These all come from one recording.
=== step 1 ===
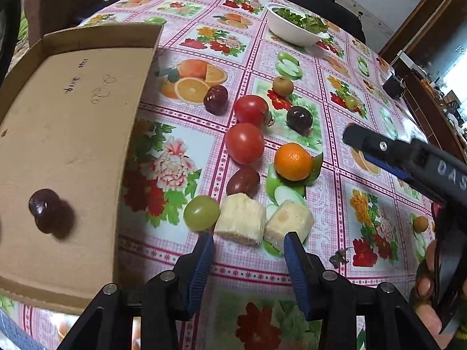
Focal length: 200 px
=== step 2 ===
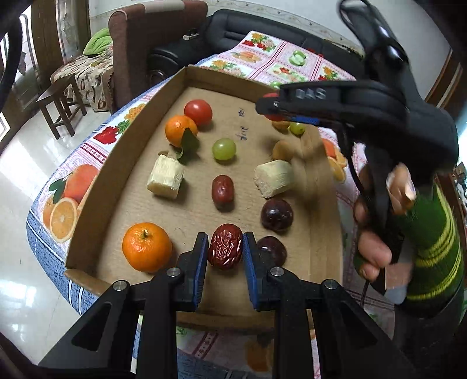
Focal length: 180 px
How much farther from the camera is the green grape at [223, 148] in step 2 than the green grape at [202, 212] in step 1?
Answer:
2.0 inches
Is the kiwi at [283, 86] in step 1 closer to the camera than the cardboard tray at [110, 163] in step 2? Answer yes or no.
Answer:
no
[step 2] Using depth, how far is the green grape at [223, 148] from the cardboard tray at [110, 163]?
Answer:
4.2 inches
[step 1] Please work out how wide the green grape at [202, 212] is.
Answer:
0.9 inches
